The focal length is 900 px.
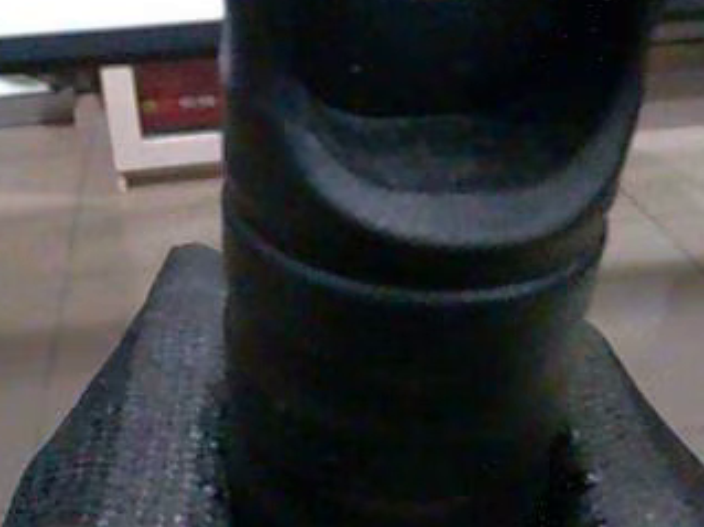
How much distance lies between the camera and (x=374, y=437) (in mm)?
58

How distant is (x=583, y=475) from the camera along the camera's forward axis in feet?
0.213

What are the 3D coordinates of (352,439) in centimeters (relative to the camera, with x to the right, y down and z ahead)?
(0.0, 1.1, 5.8)

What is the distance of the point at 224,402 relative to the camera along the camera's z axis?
0.067 meters

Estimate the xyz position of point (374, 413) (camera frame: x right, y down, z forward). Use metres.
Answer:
(0.001, 0.009, 0.057)

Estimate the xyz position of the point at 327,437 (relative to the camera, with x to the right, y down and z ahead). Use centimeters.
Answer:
(-0.2, 1.1, 5.9)

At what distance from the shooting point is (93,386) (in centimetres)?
7.1

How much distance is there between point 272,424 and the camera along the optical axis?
60mm

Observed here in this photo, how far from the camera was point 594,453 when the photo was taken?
6.6 centimetres

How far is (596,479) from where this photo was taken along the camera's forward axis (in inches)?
2.54

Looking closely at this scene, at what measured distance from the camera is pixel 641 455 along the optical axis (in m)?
0.067

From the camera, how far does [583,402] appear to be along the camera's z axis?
70 millimetres
